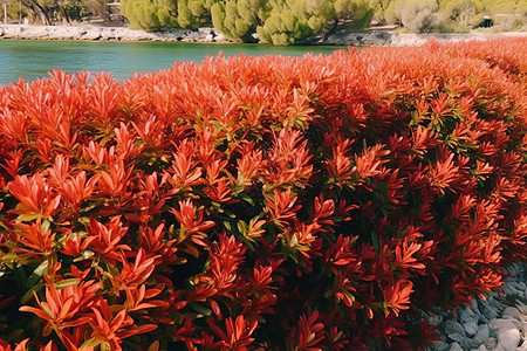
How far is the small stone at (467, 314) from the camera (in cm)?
347.2
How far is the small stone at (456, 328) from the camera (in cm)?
330.5
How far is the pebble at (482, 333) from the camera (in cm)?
329.3
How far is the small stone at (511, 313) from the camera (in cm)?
356.7
